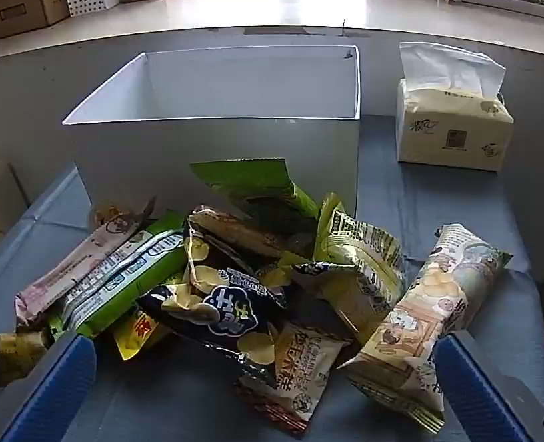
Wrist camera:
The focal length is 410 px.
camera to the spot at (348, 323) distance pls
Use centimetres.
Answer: about 29.3cm
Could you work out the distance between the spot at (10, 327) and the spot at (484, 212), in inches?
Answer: about 19.6in
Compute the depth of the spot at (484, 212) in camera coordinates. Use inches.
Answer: about 15.9in
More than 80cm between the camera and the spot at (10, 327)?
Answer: no
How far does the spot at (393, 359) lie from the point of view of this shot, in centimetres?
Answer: about 24.2cm
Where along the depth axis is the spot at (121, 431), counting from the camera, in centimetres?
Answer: about 25.4cm
